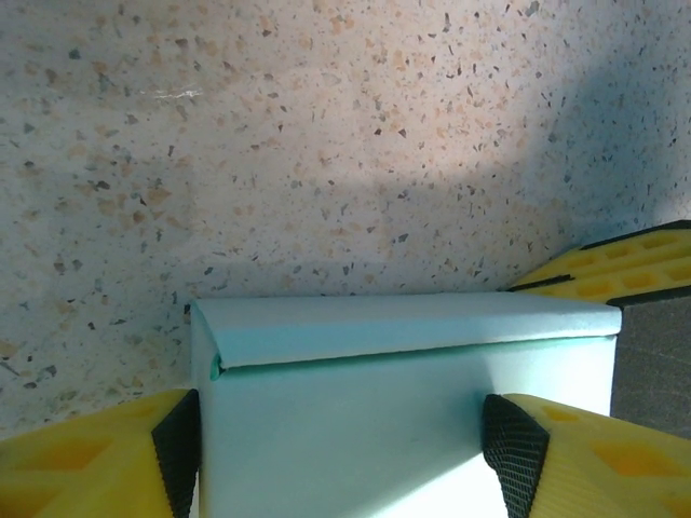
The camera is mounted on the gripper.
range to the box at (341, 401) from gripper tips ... 1.6 cm.
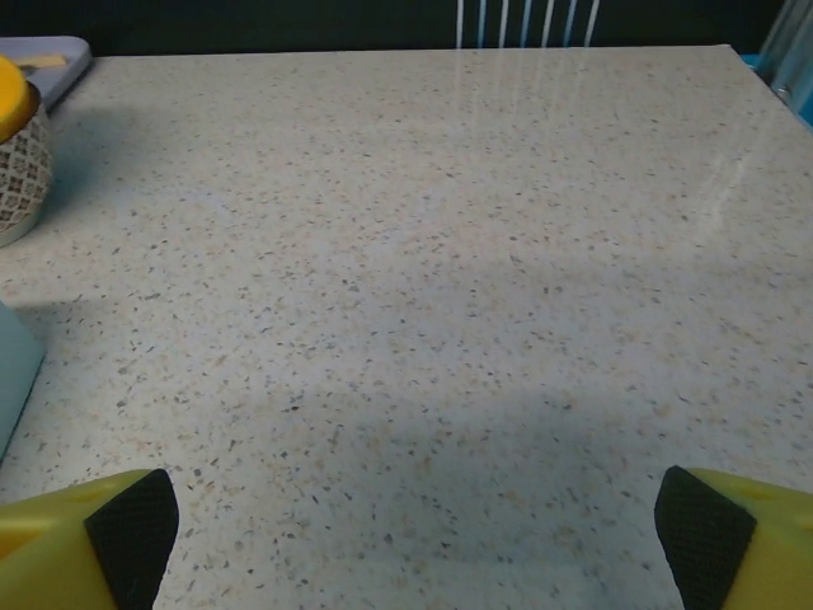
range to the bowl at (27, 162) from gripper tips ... 27.1 cm.
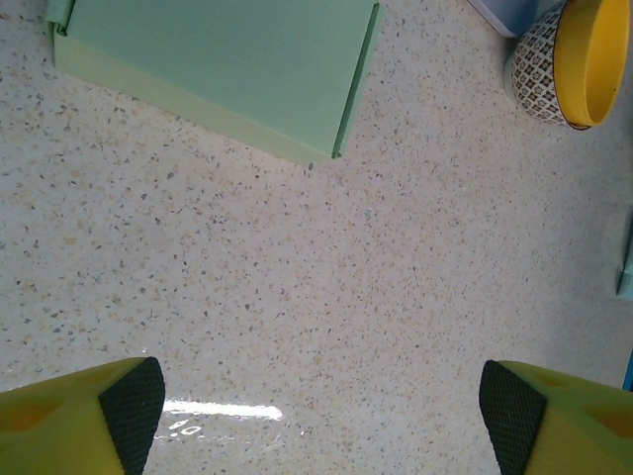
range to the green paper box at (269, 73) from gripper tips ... 16.5 cm.
